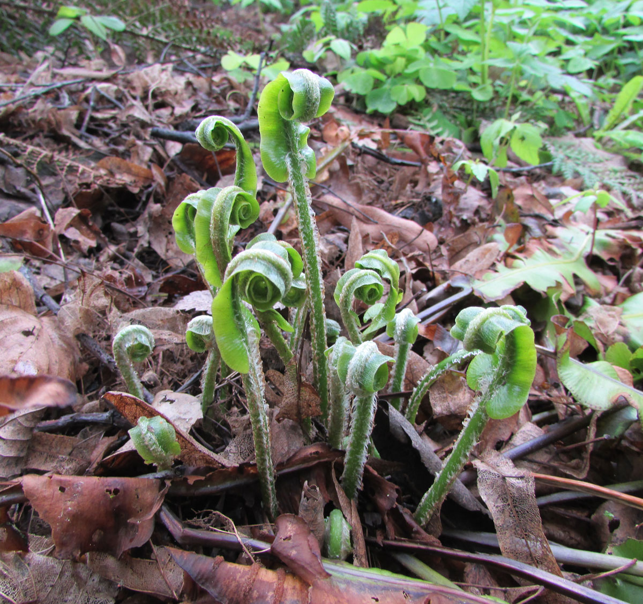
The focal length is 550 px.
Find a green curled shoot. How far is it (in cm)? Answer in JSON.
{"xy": [488, 379], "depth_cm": 20.0}
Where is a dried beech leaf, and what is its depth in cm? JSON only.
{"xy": [94, 511], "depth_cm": 21.7}
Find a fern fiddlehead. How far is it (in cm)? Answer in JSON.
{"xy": [296, 170], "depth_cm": 21.5}
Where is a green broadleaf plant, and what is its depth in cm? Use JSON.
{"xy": [86, 22], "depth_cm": 61.2}
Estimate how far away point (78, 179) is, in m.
0.43
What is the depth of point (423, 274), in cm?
40.0
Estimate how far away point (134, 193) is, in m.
0.44
